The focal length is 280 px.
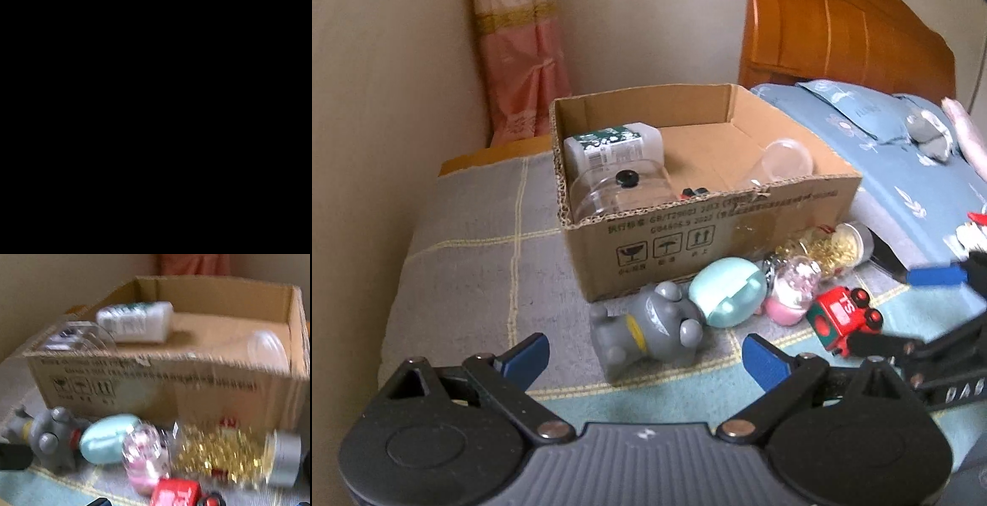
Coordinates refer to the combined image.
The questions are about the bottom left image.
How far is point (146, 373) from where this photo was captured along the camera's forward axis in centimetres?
21.9

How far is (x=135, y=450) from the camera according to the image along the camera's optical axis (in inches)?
7.40

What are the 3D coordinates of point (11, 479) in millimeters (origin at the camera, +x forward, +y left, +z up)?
(234, 140, -85)

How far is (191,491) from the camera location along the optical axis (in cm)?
17.1

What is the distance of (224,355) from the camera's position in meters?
0.324

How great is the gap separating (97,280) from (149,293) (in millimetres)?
343

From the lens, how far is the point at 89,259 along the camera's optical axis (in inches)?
26.52

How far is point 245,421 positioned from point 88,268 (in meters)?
0.620

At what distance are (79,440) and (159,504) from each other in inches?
4.06

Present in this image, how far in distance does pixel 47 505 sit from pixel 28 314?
1.455ft

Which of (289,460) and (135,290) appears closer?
(289,460)

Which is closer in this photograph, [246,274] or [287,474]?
[287,474]

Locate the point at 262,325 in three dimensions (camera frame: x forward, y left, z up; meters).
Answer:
(0.389, -0.152, 0.085)

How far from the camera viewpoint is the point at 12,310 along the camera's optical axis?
49.6cm

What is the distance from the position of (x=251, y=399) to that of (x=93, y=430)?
13.3 cm

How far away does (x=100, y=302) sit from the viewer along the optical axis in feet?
1.201

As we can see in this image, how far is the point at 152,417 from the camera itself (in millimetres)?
245

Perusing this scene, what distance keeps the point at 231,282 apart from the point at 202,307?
6.2 cm

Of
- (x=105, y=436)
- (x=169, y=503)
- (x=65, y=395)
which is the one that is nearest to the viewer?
(x=169, y=503)

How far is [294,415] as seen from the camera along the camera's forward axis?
0.621 feet

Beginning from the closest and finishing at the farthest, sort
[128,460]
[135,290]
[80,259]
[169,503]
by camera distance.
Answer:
[169,503], [128,460], [135,290], [80,259]

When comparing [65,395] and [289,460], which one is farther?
[65,395]

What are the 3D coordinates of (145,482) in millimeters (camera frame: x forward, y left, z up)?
(191, 8, -71)
